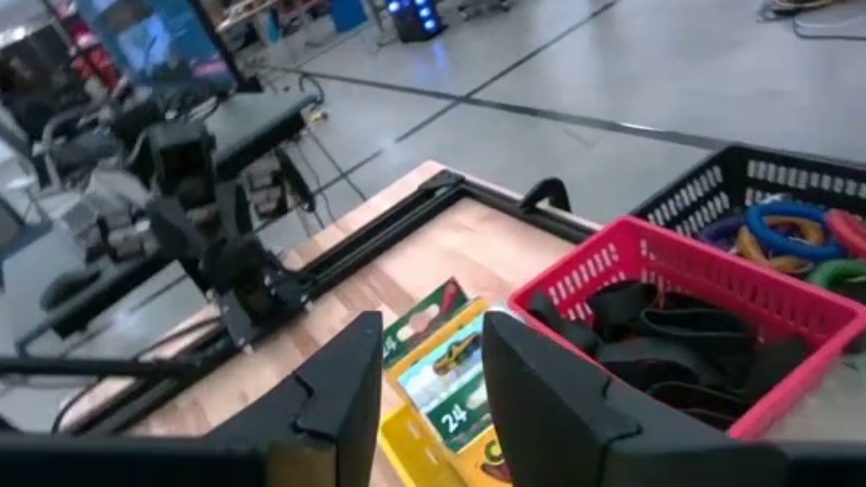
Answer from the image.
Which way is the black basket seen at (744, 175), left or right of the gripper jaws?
right

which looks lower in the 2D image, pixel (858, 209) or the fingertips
The fingertips

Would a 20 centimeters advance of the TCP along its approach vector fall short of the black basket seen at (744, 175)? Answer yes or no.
Yes

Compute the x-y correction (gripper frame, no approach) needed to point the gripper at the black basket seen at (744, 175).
Right 26.0 centimeters, then down 3.3 centimeters

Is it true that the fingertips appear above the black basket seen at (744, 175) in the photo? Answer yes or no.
No

